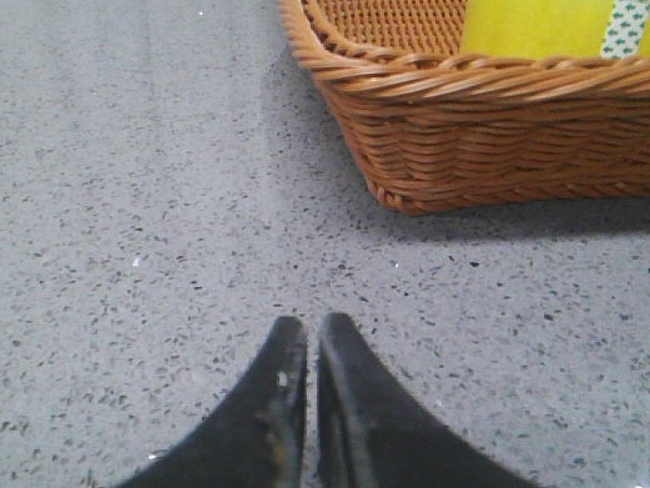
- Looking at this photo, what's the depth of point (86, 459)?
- 14.8cm
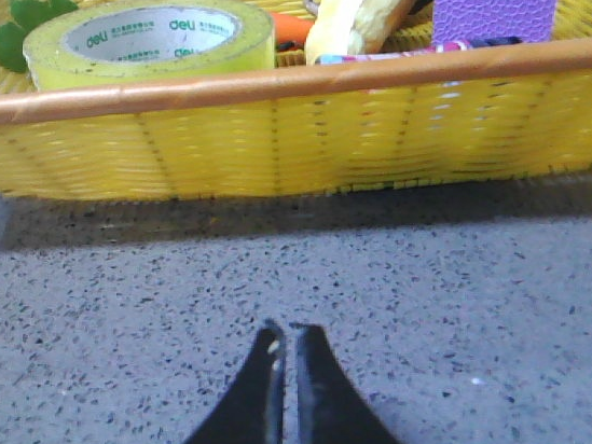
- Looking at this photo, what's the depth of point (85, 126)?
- 17.2cm
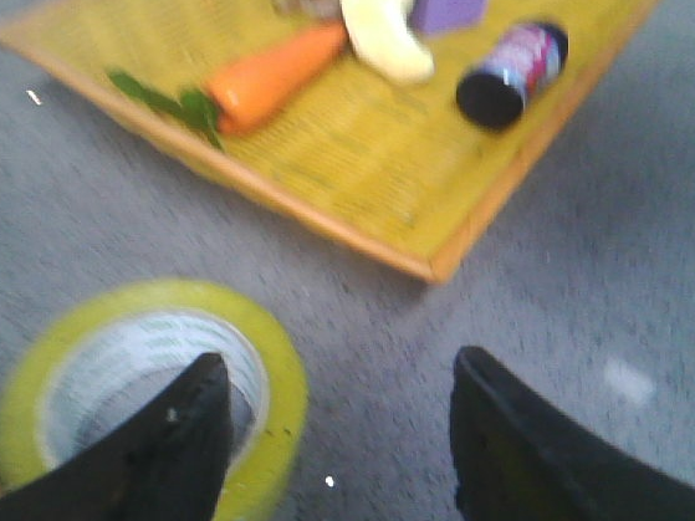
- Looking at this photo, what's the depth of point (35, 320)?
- 29.4cm
